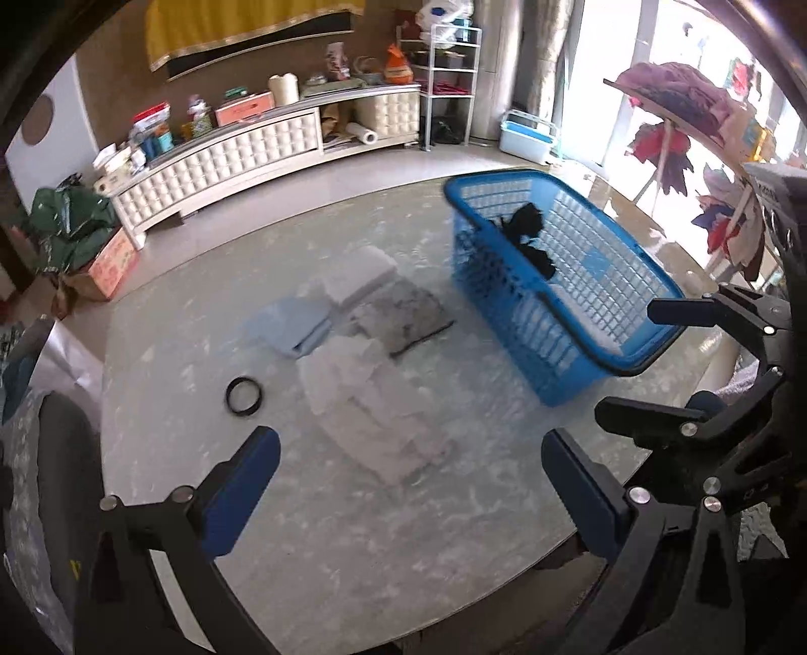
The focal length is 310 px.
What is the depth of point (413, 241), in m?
0.442
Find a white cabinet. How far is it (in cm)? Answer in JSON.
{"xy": [227, 156], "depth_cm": 109.2}
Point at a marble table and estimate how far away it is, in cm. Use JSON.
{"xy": [353, 544], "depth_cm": 22.3}
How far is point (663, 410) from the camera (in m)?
0.091
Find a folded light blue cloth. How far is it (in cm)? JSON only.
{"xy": [295, 323], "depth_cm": 35.0}
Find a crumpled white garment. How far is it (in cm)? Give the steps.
Position in the image: (373, 403)
Opposite edges: (333, 439), (404, 378)
Apparent span = √((404 - 333)² + (439 - 378)²) = 94 px
Real span ≈ 9.4 cm
Depth = focal length × real span / apparent span = 310 × 9.4 / 94 = 31.0 cm
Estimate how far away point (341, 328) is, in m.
0.352
